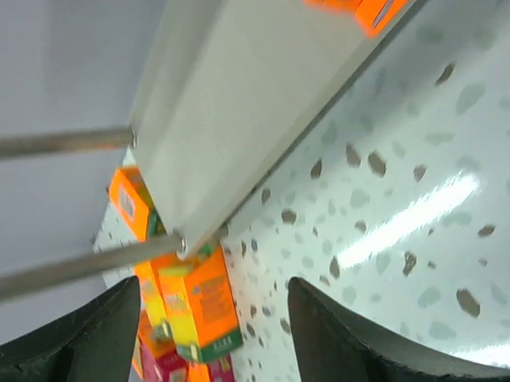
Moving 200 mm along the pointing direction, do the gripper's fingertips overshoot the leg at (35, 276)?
yep
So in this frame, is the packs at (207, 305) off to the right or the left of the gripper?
left
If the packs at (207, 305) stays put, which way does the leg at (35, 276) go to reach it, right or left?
right
